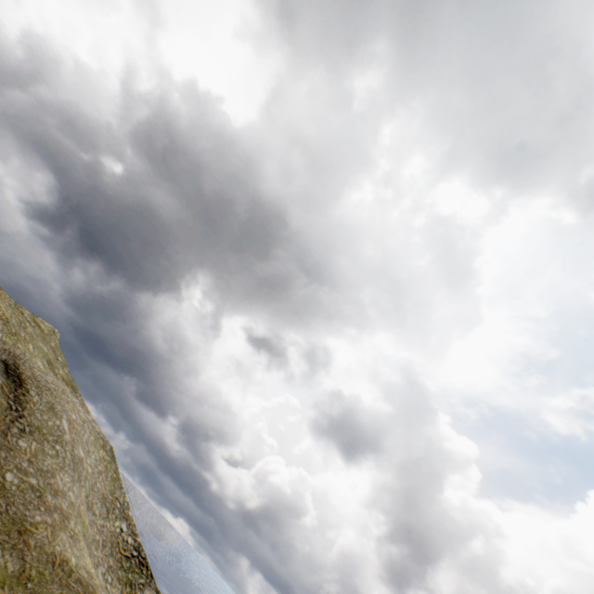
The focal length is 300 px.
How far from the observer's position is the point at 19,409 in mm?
26172

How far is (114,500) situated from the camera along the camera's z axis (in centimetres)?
3931

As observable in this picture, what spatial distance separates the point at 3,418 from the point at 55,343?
40.3m

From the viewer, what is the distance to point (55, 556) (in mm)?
18938

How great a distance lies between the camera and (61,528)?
70.5ft

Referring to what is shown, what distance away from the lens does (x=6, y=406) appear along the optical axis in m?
24.9

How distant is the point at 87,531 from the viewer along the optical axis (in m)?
28.4

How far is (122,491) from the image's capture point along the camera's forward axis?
1670 inches

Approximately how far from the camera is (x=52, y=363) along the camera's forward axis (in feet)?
159

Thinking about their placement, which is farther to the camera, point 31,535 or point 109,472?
point 109,472

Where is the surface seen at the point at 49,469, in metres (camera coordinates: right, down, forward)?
(-20.78, 14.47, 24.95)

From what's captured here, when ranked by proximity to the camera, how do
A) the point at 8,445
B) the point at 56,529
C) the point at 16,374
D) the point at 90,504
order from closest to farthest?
the point at 56,529
the point at 8,445
the point at 16,374
the point at 90,504

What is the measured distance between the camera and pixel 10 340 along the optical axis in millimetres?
33875

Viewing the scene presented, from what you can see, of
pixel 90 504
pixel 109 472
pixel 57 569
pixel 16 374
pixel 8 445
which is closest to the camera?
pixel 57 569

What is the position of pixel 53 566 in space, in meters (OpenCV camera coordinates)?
(-15.03, 16.64, 18.33)

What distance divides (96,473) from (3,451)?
1903 centimetres

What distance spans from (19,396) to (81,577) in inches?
654

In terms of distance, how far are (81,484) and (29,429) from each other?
904cm

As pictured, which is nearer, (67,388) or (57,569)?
(57,569)

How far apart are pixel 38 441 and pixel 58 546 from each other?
9.75 metres

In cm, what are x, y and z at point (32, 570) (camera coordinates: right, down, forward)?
(-1531, 1579, 1716)

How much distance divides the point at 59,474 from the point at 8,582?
1144cm

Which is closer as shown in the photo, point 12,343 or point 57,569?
point 57,569
